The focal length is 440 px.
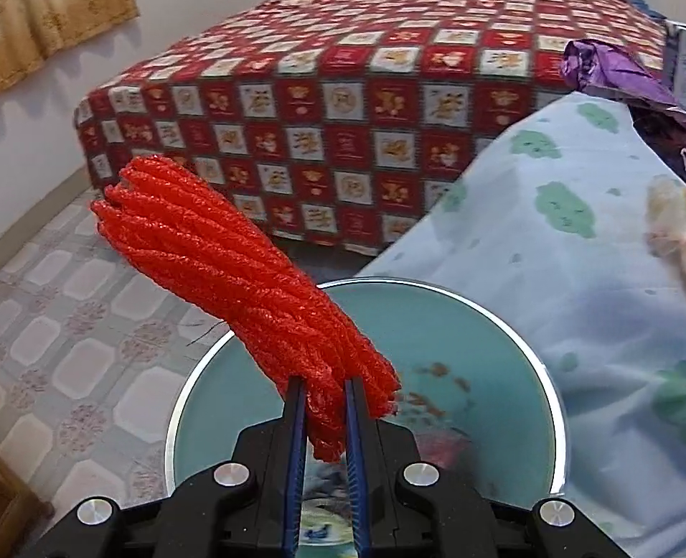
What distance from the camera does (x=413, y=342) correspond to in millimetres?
319

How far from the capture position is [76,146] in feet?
6.026

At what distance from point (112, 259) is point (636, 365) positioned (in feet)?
5.150

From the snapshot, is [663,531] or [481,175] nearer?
[663,531]

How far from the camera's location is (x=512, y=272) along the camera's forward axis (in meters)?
0.302

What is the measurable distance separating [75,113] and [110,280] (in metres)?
0.564

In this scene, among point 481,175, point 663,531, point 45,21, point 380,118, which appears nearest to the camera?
point 663,531

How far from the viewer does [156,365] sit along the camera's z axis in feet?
3.444

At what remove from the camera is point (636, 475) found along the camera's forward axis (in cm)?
18.1

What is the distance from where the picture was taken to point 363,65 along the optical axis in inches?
28.22

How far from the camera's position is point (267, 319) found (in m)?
0.120

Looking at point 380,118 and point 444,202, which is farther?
point 380,118

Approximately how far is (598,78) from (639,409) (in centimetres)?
16.6

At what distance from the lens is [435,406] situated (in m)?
0.354

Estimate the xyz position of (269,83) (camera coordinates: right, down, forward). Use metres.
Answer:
(-0.142, -0.386, 0.808)

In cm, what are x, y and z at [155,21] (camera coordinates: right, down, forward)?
(-105.1, -147.0, 205.1)

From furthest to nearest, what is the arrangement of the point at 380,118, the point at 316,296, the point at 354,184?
the point at 354,184 → the point at 380,118 → the point at 316,296

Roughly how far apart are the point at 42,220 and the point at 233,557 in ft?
7.229

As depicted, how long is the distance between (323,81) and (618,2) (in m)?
1.331

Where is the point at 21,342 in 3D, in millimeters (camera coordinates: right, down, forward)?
(-1064, 212, 1177)

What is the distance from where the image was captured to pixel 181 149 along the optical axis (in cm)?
103.2

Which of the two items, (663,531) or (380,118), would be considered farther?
(380,118)

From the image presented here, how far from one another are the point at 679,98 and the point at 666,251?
284 millimetres
